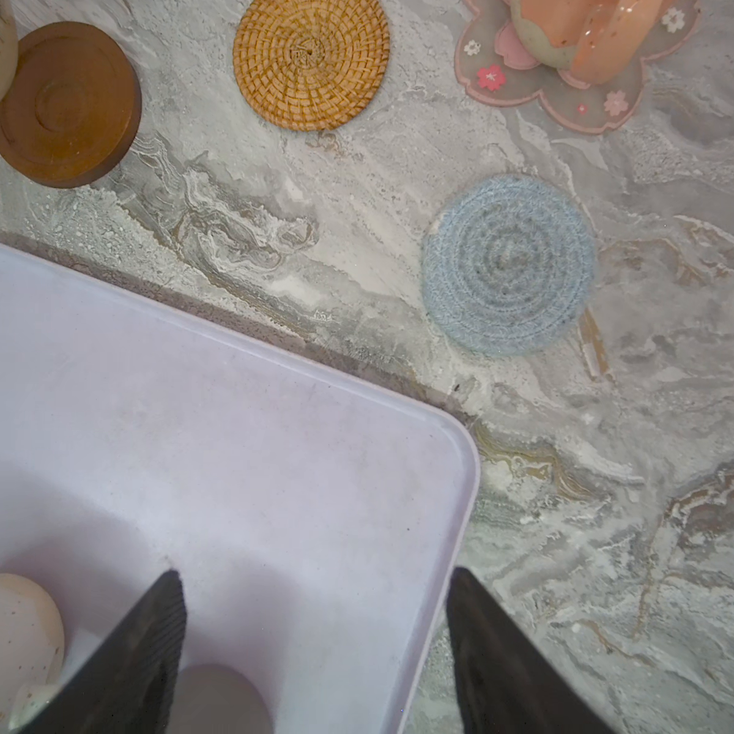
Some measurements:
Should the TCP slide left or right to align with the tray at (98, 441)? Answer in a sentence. That's left.
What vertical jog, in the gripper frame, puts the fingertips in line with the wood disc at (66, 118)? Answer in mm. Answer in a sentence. The gripper should go 100 millimeters up.
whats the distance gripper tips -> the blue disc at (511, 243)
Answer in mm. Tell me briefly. roughly 240 millimeters
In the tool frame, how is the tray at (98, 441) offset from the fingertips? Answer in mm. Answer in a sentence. Move the gripper 142 millimeters left, 81 millimeters down and 160 millimeters forward.
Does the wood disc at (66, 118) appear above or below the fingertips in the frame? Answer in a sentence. The wood disc at (66, 118) appears above the fingertips in the frame.
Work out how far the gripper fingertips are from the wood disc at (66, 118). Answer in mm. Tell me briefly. Approximately 336 millimeters.
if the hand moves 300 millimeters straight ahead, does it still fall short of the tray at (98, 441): no
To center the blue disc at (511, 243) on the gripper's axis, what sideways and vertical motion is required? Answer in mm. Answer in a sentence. Move 125 millimeters right and 33 millimeters up.
